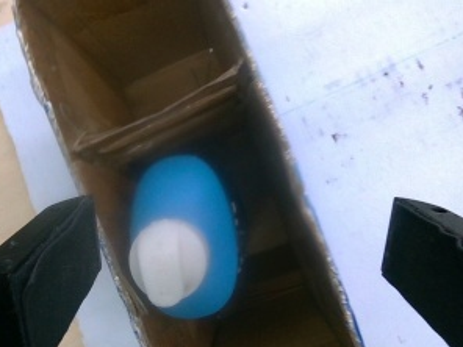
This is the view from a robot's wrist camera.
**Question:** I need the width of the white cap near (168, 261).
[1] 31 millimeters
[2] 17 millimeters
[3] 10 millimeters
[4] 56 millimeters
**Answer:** [1]

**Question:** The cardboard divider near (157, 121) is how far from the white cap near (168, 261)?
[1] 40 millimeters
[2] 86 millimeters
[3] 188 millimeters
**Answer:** [2]

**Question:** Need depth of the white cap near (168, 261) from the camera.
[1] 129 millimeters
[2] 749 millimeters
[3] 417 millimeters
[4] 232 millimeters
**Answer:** [1]

